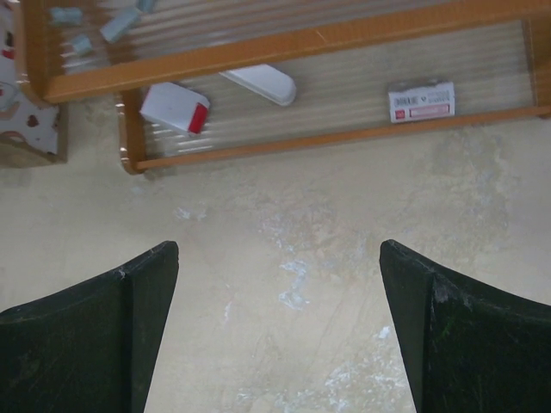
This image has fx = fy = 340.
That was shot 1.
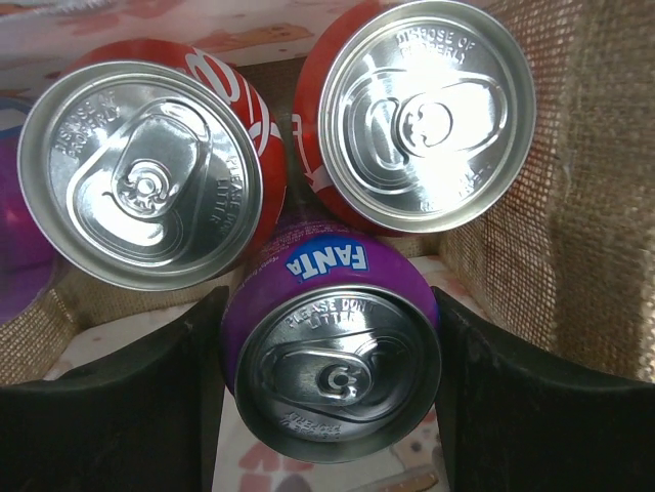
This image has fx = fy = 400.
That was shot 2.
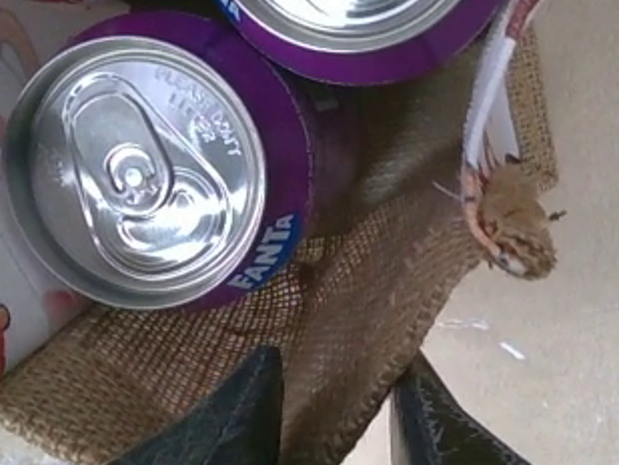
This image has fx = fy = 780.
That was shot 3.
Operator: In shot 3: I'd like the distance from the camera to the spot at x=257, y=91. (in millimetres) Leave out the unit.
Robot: 154
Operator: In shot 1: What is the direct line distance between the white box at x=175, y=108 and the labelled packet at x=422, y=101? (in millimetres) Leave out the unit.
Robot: 289
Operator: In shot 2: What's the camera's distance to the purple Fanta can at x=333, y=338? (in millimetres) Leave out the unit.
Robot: 99
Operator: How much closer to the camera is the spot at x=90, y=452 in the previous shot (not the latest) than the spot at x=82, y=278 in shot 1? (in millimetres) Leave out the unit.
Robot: 389
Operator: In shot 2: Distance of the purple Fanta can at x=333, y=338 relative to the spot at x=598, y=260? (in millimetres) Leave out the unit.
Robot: 64
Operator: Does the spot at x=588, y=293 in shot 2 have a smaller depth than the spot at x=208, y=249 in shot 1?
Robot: Yes.
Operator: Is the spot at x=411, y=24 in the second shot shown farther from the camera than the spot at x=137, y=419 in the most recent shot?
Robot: No.
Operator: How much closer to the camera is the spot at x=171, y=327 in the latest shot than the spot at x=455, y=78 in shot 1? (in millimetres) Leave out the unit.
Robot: 186
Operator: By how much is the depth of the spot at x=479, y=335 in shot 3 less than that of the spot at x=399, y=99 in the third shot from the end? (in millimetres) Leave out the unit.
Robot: 109
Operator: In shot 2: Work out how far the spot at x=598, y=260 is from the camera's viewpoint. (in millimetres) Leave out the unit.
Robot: 90
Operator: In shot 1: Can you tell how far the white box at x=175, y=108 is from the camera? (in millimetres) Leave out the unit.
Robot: 414
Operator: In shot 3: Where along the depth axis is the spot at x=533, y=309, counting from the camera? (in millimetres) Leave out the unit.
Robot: 260
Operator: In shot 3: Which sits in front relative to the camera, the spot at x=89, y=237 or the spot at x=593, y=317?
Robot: spot at x=89, y=237
